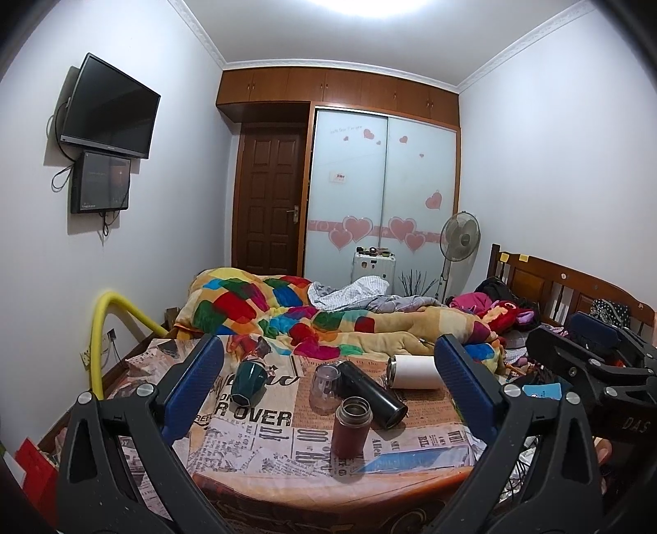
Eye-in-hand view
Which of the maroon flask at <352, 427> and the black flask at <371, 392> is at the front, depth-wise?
the maroon flask
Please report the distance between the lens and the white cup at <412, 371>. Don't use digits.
fifty-two centimetres
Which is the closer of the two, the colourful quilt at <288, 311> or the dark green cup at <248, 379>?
the dark green cup
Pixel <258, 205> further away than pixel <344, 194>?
yep
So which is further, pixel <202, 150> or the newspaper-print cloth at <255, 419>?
pixel <202, 150>
